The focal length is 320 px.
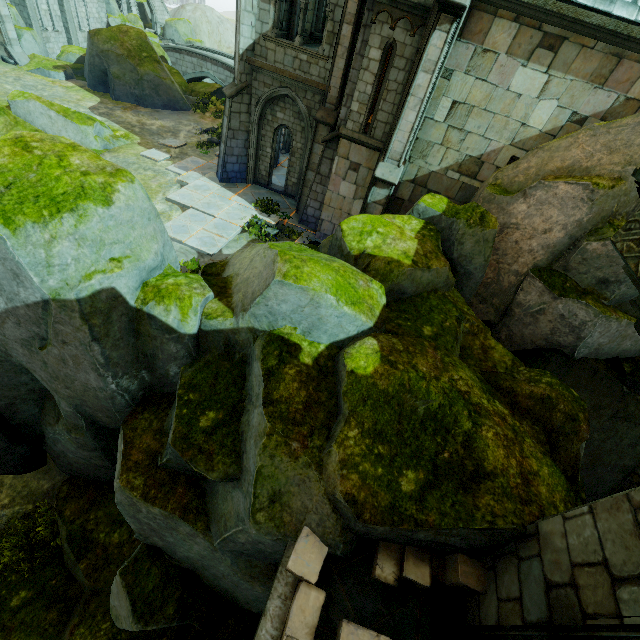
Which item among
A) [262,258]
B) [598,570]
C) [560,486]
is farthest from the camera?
[262,258]

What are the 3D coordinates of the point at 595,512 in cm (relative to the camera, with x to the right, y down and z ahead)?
(252, 176, 293)

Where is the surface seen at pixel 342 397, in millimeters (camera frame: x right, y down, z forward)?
(310, 1066, 4402)

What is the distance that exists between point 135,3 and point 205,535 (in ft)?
171

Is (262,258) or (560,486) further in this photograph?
(262,258)

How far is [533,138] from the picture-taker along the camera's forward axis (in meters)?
9.51

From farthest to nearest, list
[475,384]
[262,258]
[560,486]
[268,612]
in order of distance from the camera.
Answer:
[262,258]
[475,384]
[560,486]
[268,612]

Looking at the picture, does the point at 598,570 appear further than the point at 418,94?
No

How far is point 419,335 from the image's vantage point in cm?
578

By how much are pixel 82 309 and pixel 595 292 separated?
34.1ft

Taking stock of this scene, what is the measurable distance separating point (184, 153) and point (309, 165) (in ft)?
25.9

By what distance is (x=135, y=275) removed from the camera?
4906 mm

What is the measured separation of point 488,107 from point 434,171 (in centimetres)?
217

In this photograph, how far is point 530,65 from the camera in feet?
28.1

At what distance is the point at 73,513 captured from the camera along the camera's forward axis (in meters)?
7.57

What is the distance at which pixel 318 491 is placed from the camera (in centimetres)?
401

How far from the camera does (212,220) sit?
12977 mm

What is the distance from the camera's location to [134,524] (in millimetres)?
5152

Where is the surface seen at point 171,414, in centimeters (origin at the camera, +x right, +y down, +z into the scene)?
(-254, 161, 547)

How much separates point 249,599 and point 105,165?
23.2 ft

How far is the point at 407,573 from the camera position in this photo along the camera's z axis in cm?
390

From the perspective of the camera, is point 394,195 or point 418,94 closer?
point 418,94

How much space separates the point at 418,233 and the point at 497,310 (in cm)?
361
